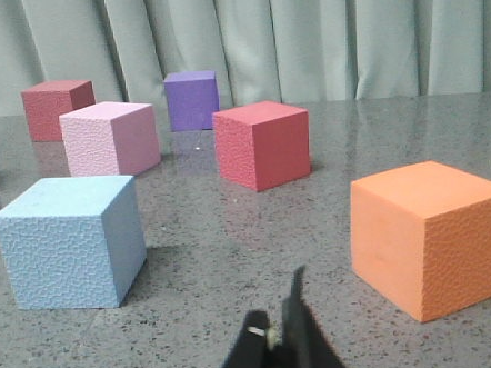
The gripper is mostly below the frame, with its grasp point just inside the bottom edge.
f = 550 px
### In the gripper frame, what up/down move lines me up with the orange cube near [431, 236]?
37 mm down

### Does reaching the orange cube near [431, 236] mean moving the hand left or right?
right

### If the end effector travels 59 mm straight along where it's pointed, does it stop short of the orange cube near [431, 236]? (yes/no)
yes

